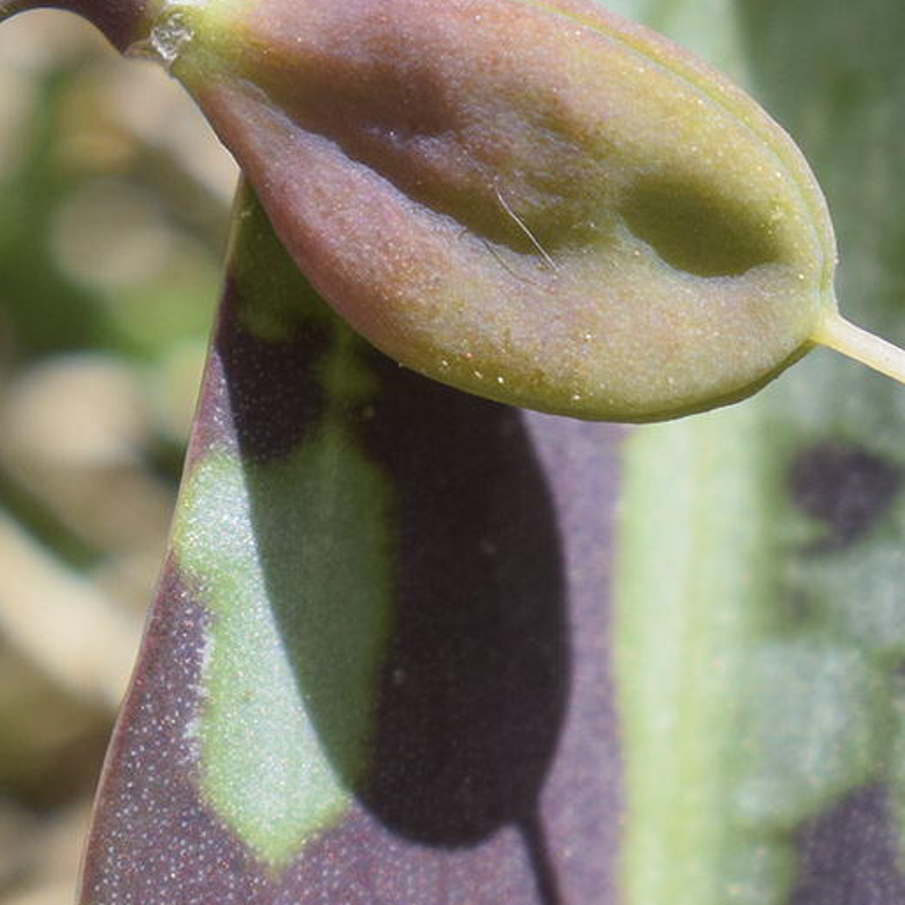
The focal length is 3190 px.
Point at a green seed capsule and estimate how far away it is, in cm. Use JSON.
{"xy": [512, 185], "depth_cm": 6.9}
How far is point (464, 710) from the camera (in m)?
0.07
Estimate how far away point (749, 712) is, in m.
0.08
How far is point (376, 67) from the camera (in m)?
0.07
